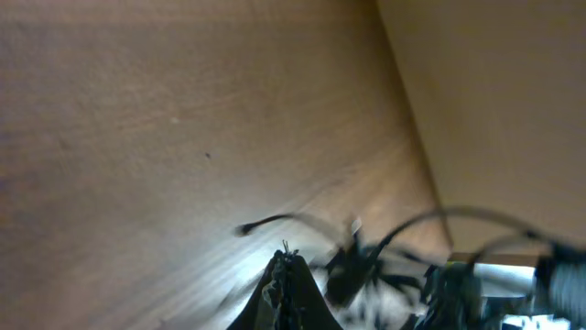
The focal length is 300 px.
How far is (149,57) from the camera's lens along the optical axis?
0.971 ft

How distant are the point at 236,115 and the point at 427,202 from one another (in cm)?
59.4

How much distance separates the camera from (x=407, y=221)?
65.4 centimetres

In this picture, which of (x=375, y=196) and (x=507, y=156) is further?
(x=507, y=156)

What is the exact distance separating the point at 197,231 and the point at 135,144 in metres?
0.102

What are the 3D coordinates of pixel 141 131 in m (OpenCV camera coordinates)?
(-0.142, -0.032, 0.277)

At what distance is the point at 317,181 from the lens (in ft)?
1.483

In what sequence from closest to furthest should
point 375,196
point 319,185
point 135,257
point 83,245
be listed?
1. point 83,245
2. point 135,257
3. point 319,185
4. point 375,196

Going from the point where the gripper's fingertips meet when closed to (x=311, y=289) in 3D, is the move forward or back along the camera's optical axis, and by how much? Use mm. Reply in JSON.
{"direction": "back", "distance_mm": 25}

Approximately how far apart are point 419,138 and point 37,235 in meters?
0.806

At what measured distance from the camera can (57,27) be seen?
24.3cm

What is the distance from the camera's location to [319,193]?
448mm

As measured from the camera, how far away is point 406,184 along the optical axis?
68.5 centimetres

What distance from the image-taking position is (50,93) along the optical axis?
0.760 ft

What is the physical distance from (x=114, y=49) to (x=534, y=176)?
873 millimetres

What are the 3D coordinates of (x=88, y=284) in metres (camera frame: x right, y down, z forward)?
(-0.158, 0.092, 0.227)

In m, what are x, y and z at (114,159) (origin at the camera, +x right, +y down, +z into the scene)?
(-0.155, -0.005, 0.256)

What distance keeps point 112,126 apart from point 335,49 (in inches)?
16.94

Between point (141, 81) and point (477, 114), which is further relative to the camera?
point (477, 114)

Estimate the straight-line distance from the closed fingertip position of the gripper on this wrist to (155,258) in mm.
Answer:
215

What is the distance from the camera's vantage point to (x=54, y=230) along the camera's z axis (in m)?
0.218

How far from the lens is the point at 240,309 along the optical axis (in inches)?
12.49

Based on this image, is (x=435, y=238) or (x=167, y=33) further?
(x=435, y=238)

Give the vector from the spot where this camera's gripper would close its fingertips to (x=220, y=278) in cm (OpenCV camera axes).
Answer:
(-7.5, 8.3, 21.2)

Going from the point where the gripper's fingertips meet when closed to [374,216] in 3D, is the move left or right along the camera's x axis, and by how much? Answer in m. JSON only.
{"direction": "right", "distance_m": 0.152}

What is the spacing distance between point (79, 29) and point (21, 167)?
0.416 ft

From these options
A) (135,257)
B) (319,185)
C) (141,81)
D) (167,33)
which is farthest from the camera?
(319,185)
